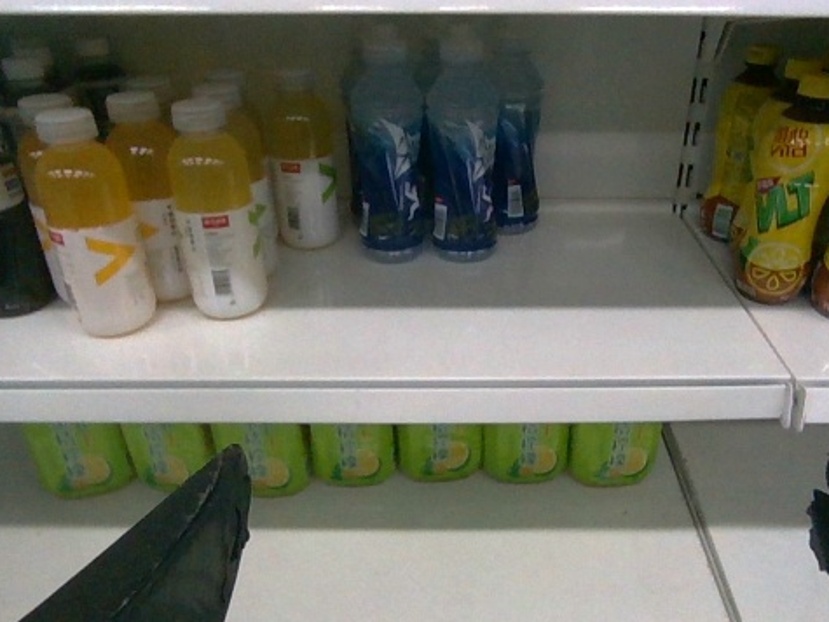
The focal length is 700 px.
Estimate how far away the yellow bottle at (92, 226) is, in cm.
56.1
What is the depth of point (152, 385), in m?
0.545
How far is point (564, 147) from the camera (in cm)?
81.2
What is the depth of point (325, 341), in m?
0.597
